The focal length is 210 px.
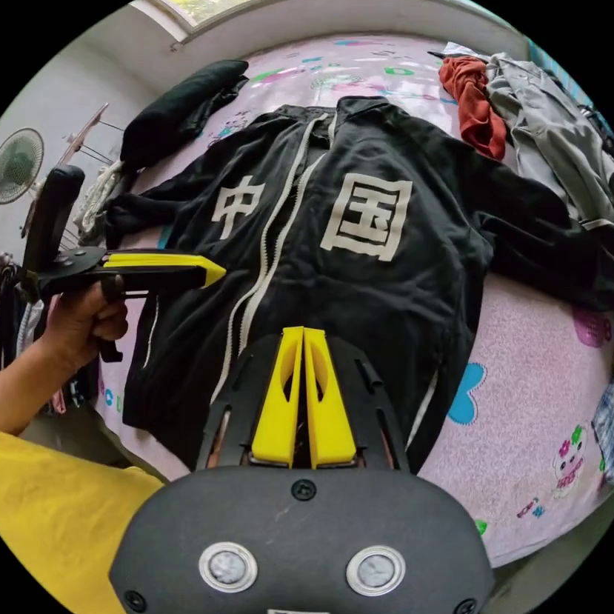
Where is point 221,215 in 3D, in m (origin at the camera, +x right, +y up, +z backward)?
(-0.134, 0.149, -0.300)

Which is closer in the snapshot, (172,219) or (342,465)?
(342,465)

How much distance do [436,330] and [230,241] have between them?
0.911 feet

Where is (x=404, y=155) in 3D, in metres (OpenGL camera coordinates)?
(0.137, 0.216, -0.233)

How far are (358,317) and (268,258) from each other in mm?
126

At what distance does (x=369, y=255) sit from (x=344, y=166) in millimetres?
146

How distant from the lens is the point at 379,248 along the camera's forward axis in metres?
0.218

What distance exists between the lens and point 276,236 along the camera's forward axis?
0.249m

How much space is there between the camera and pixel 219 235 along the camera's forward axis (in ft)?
0.962

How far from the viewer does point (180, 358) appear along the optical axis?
254 millimetres

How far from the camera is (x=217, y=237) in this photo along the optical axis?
11.55 inches

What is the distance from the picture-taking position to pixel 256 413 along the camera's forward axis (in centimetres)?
6.5

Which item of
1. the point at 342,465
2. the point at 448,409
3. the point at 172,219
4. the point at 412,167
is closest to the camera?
the point at 342,465

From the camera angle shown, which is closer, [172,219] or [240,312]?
[240,312]

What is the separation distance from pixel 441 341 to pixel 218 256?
0.962 ft

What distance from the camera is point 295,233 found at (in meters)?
0.246

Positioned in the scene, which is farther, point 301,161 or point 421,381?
point 301,161

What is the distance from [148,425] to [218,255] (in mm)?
314

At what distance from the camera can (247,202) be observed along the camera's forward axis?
28.9 centimetres

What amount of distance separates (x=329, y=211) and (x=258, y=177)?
0.496 ft

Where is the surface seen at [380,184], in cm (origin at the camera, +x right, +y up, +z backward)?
(9.4, 15.7, -23.4)

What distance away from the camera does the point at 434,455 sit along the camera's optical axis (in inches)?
6.37

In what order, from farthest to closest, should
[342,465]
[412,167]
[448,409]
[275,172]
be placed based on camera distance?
[275,172] > [412,167] > [448,409] > [342,465]
